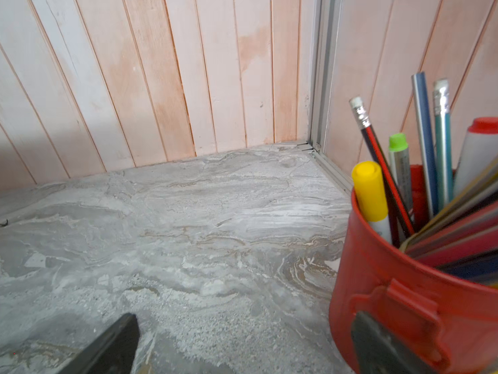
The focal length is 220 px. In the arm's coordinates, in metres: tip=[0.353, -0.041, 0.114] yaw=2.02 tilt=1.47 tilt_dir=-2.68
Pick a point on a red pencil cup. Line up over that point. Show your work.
Red pencil cup: pixel (425, 313)
Going straight down, the gripper lands: below the image
Offset right in the image ≈ 0.077 m
Offset up in the image ≈ 0.005 m
Image right, in the arm's axes = (cos(yaw), sin(yaw)) = (cos(2.02), sin(2.02)) = (-0.434, 0.901)
Image up, in the arm's axes = (-sin(yaw), cos(yaw)) = (-0.901, -0.434)
Move = offset right × image right + offset up × image up = 0.077 × (-0.434, 0.901) + 0.005 × (-0.901, -0.434) = (-0.038, 0.067) m
New position = tip + move = (0.353, -0.041) + (-0.038, 0.067) = (0.315, 0.026) m
Length of the move = √((-0.038)² + 0.067²) = 0.077 m
Already lined up (within 0.02 m)? 0.077 ≥ 0.02, so no
